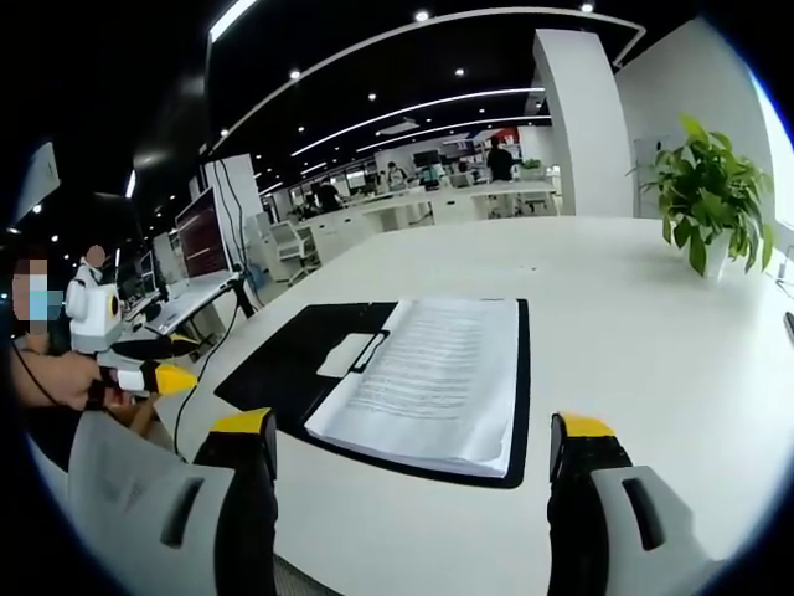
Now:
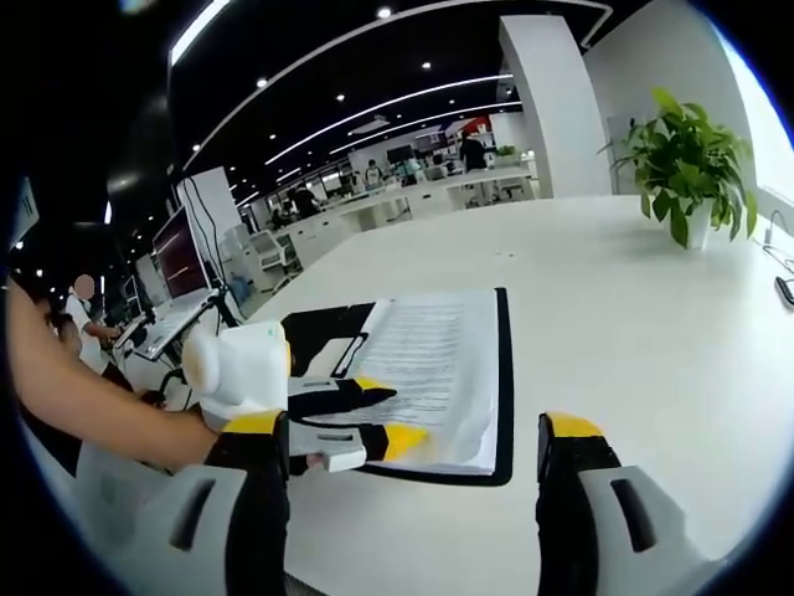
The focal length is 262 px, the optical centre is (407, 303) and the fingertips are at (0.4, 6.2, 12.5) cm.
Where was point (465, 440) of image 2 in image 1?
[480, 441]
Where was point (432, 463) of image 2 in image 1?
[446, 460]
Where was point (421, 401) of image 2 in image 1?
[438, 399]
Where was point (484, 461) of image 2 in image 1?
[497, 463]
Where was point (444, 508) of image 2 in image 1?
[455, 506]
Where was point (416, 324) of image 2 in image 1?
[437, 326]
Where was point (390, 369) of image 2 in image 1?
[409, 366]
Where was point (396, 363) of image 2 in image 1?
[416, 361]
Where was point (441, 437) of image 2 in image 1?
[456, 435]
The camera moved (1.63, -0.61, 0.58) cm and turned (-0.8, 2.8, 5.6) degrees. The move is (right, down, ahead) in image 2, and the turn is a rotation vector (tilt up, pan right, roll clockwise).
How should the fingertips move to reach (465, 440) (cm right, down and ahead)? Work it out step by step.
Match in image 1: (480, 441)
Lens distortion: too large to triangulate
Depth by eye ≈ 19.4 cm
Right of the camera ≈ 4.9 cm
Down from the camera ≈ 11.4 cm
From the fingertips = (right, down, depth) - fingertips = (4.9, 11.4, 19.4) - (0.4, 6.2, 12.5) = (4.5, 5.2, 6.9) cm
If I closed now, would that point be between the fingertips? no
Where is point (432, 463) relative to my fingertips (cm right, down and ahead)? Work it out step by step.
Match in image 1: (446, 460)
Lens distortion: too large to triangulate
Depth by eye ≈ 18.6 cm
Right of the camera ≈ 2.1 cm
Down from the camera ≈ 13.2 cm
From the fingertips = (right, down, depth) - fingertips = (2.1, 13.2, 18.6) - (0.4, 6.2, 12.5) = (1.7, 7.0, 6.1) cm
If I closed now, would that point be between the fingertips? no
